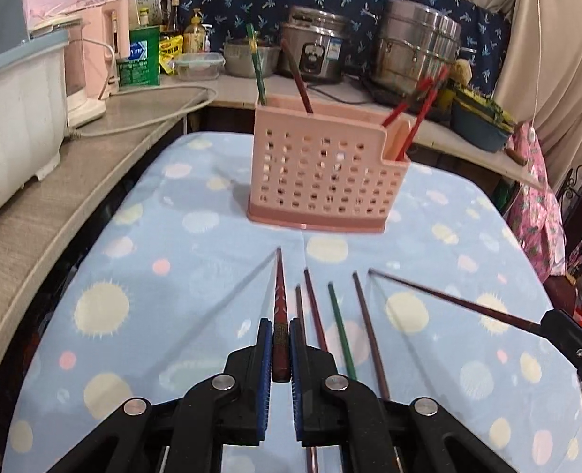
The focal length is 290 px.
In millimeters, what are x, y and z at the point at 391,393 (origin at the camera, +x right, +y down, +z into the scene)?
(91, 138, 218)

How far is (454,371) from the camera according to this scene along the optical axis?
0.777 ft

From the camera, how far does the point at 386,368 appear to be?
0.774 feet

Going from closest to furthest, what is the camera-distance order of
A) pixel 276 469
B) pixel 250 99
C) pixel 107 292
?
1. pixel 276 469
2. pixel 107 292
3. pixel 250 99

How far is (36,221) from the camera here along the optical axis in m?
0.218

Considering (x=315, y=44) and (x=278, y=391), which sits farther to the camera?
(x=315, y=44)

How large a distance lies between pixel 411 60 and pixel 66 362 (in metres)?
0.985

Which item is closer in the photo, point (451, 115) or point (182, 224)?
point (182, 224)

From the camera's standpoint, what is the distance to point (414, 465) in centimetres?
4.7

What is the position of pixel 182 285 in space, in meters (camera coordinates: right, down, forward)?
(-0.109, 0.049, 0.271)

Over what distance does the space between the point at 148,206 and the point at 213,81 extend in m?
0.558

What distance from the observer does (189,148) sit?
48.3 centimetres

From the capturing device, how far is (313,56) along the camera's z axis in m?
0.782

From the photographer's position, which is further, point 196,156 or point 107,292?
point 196,156

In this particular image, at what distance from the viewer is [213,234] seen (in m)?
0.330

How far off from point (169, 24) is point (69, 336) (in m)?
1.084

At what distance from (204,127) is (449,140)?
67.6cm

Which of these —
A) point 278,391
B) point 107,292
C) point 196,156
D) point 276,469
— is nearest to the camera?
point 276,469

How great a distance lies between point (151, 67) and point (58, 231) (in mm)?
590

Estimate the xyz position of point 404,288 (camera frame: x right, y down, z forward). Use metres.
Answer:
(0.130, 0.058, 0.310)

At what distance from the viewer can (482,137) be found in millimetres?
715

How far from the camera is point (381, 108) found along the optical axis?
770 millimetres

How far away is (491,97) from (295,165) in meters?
1.170
